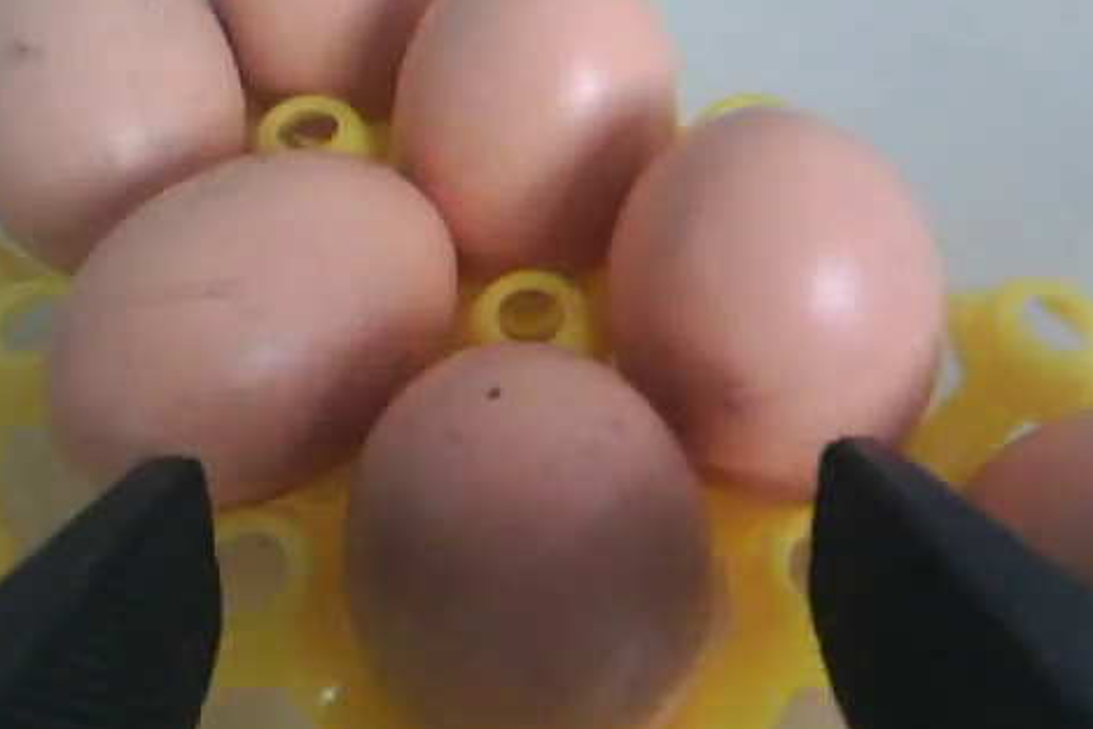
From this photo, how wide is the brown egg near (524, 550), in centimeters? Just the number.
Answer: 4.2
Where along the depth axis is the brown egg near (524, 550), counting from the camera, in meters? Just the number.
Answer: 0.113
